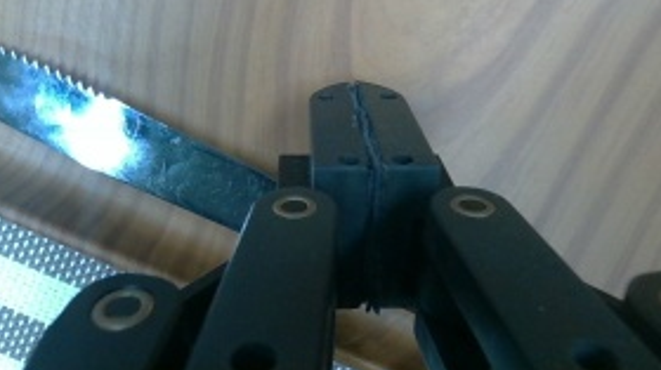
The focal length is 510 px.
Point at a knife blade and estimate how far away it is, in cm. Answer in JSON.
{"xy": [8, 86], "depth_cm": 10.6}
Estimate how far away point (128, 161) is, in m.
0.108
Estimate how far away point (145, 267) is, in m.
0.106
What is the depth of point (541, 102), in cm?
10.9
